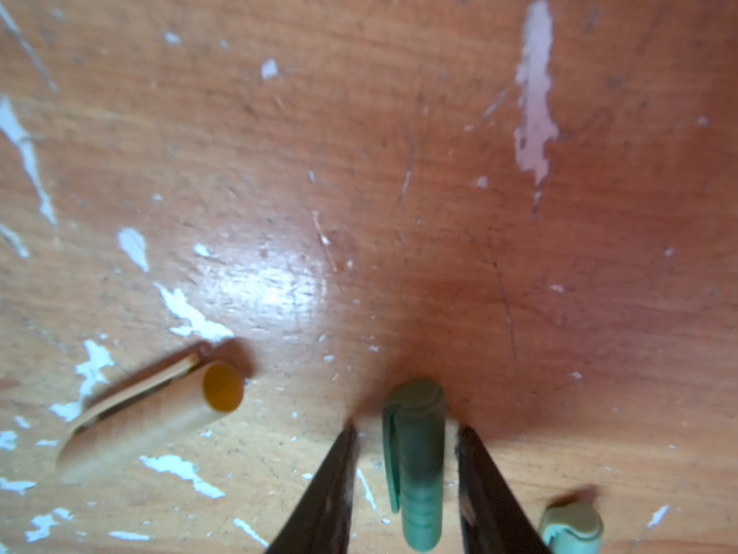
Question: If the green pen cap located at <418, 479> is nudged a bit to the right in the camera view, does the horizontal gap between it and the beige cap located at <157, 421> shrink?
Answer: no

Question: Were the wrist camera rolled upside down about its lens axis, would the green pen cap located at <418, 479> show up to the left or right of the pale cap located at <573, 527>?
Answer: right

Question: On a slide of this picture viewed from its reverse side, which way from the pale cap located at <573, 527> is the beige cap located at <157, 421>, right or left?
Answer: right

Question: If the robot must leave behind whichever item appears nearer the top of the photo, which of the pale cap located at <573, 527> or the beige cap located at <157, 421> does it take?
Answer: the pale cap

